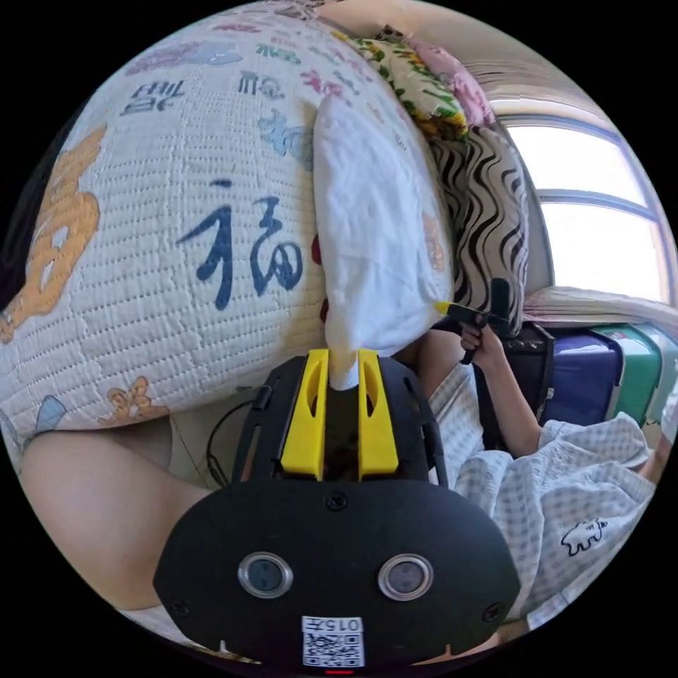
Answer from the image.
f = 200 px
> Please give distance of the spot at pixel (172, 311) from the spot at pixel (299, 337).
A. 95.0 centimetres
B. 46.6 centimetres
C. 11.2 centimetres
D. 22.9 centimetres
C
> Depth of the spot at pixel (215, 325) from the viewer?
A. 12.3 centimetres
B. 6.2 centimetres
A
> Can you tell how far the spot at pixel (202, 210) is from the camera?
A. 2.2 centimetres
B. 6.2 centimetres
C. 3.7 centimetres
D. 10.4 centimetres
D
